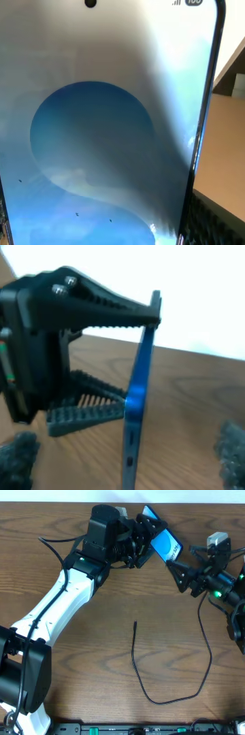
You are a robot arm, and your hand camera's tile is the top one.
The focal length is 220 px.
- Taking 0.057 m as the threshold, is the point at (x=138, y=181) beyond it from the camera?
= Yes
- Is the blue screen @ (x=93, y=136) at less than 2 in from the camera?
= No
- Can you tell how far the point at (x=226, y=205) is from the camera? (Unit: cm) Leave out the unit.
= 72.4
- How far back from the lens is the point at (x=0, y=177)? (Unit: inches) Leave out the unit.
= 3.0
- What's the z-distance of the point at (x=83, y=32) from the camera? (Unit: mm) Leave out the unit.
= 62
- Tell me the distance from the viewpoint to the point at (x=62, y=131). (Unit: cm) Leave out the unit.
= 7.3
